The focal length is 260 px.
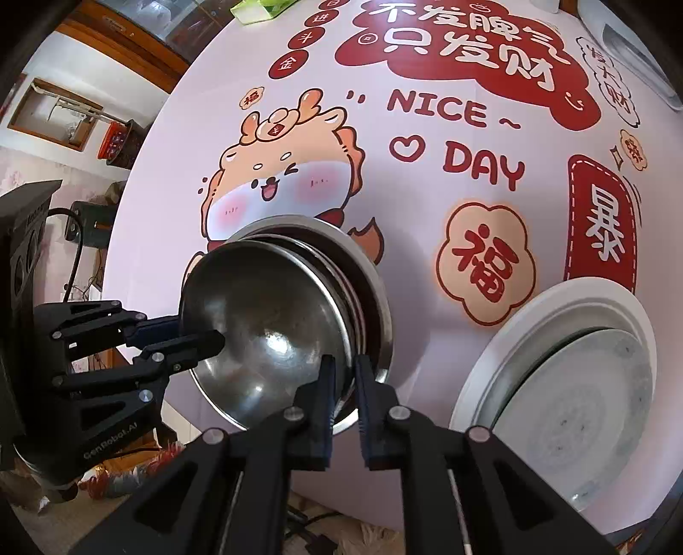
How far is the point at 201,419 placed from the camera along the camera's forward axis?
0.25m

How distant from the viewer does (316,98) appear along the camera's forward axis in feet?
0.71

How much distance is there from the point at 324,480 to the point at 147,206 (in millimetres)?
425

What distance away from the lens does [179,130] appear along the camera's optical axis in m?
0.29

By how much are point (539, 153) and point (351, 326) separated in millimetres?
219

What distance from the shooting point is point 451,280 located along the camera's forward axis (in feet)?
0.58

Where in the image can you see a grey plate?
[597,384]

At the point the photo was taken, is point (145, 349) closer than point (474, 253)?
Yes

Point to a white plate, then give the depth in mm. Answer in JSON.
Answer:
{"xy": [554, 308], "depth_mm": 137}

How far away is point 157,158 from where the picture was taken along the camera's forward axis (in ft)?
0.99

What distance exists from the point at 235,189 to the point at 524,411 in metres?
0.34

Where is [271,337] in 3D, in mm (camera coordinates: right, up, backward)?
(-43, -26, -152)

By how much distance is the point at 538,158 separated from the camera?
0.15 metres

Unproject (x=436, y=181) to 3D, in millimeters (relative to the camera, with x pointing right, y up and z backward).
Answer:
(74, 89, -182)

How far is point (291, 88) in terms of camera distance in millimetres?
228

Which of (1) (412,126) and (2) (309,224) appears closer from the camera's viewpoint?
(2) (309,224)

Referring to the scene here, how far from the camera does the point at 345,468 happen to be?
0.20 meters

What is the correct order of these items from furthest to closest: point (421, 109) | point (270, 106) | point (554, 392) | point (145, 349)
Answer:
1. point (270, 106)
2. point (421, 109)
3. point (554, 392)
4. point (145, 349)

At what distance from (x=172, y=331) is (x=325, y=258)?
4.36 inches
